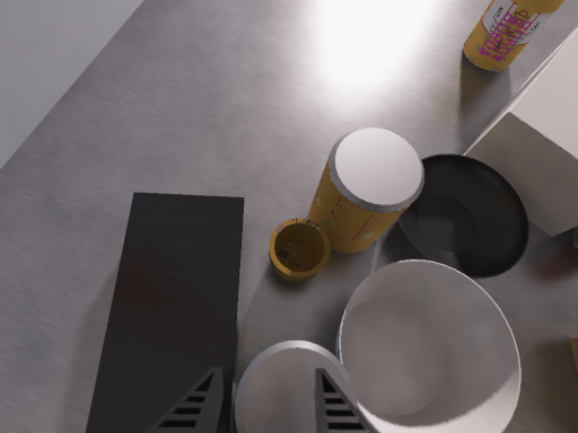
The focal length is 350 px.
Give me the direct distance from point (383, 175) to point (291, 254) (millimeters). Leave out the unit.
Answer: 124
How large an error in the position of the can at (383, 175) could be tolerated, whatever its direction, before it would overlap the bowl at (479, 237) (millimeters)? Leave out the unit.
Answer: 7
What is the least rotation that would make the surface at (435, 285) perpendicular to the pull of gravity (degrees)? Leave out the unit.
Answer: 80
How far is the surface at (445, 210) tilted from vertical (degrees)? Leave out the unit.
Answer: 90
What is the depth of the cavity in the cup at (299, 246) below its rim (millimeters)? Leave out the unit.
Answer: 39
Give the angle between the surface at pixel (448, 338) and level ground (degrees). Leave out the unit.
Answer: 79
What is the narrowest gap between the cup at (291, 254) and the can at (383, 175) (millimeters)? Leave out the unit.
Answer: 4
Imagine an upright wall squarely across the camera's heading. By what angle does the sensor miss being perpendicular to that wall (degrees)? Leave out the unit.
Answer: 23
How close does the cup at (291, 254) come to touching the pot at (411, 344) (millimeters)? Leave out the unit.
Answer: 35
